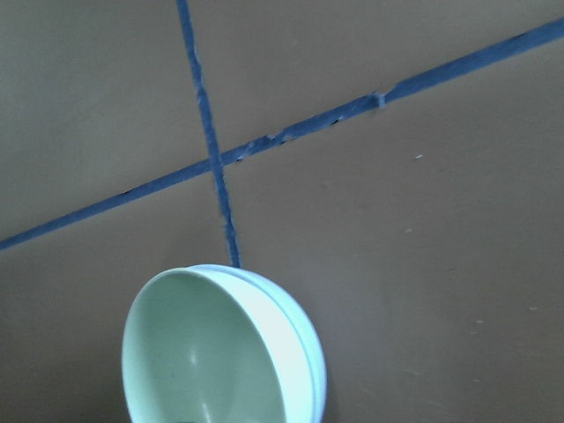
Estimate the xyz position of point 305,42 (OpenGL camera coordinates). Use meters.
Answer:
(0.015, 0.112, -0.273)

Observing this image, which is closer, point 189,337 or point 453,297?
point 453,297

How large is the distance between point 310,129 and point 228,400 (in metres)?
0.193

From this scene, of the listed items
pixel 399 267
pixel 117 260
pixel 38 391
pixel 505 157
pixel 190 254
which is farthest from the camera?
pixel 38 391

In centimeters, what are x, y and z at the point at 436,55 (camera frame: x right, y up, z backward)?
(8.9, 9.0, -23.5)

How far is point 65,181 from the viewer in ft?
1.252

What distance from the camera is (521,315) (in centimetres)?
21.5

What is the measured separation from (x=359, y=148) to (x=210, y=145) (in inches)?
4.55

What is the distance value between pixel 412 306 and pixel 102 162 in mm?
282

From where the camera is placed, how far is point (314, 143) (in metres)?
0.270

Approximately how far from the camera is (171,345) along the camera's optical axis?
0.282m

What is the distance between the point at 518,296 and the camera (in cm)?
21.6

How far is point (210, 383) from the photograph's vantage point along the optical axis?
0.930 feet

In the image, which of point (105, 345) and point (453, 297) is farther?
point (105, 345)

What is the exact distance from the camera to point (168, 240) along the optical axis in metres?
0.325

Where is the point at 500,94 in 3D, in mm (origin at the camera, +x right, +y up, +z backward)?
(118, 63, -221)

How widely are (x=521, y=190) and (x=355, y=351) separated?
13.4cm

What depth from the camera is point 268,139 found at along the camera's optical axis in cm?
28.5

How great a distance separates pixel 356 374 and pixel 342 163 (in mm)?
133

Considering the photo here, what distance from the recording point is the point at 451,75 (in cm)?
23.2

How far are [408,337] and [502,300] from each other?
0.056m

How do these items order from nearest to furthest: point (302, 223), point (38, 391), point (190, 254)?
point (302, 223) → point (190, 254) → point (38, 391)

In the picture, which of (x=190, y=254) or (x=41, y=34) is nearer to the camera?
(x=190, y=254)
